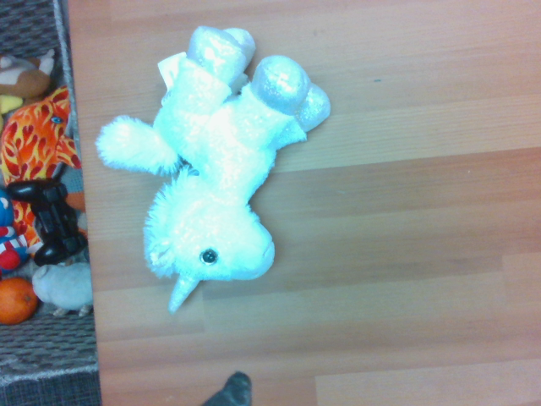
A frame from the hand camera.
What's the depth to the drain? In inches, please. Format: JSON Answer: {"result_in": null}
